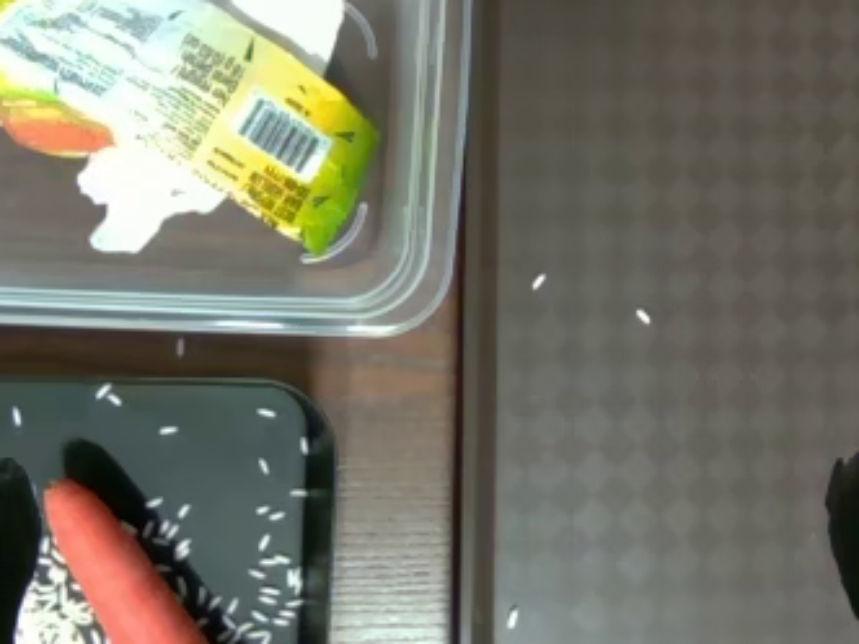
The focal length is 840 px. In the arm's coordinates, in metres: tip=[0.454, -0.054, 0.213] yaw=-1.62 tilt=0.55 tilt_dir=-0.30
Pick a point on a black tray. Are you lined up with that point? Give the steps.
Black tray: at (824, 252)
Spot straight below the gripper: (340, 336)
Gap right in the image ≈ 0.193 m
Gap up in the image ≈ 0.035 m
Image right, in the arm's axes = (cos(yaw), sin(yaw)) = (cos(-1.62), sin(-1.62)) = (-0.049, -0.999)
Image up, in the arm's axes = (-sin(yaw), cos(yaw)) = (0.999, -0.049)
Move = gap right × image right + gap up × image up = 0.193 × (-0.049, -0.999) + 0.035 × (0.999, -0.049) = (0.026, -0.195) m
Target = tip + move = (0.454, -0.054) + (0.026, -0.195) = (0.480, -0.249) m
Distance to move = √(0.026² + (-0.195)²) = 0.197 m
Lined up (within 0.02 m)? 0.197 ≥ 0.02, so no
